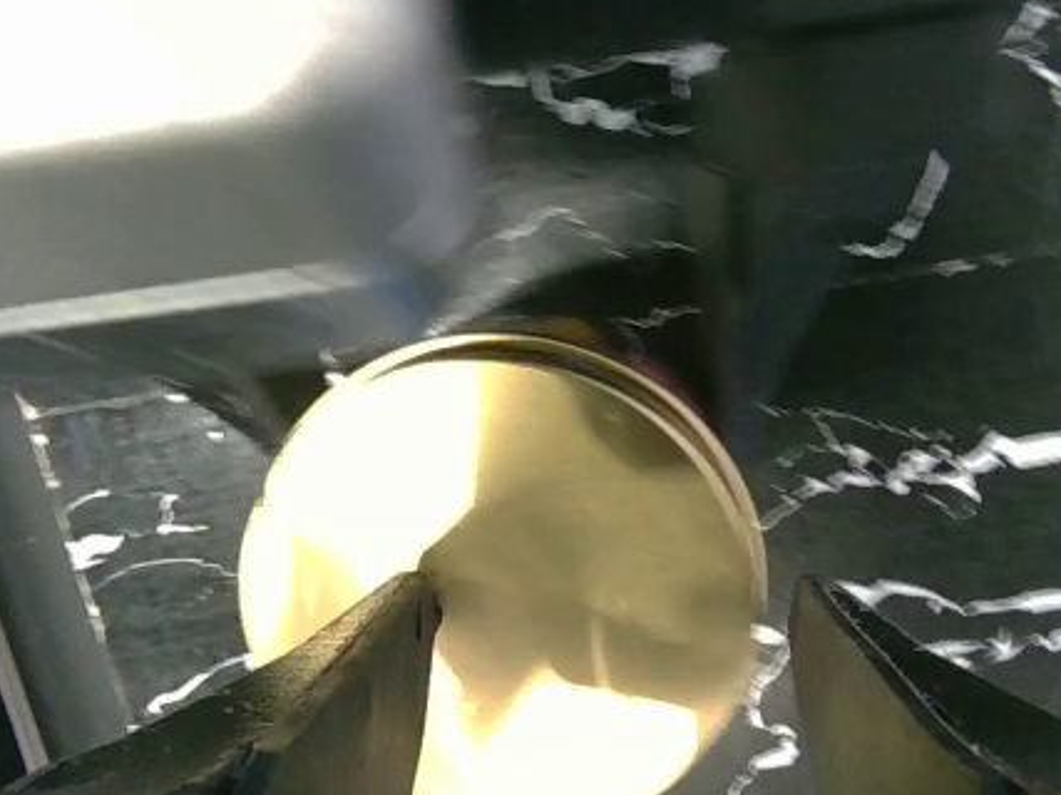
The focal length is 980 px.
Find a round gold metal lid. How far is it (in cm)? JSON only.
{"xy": [575, 513], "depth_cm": 14.8}
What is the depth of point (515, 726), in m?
0.156
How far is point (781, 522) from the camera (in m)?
0.218
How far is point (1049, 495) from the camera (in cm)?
21.4
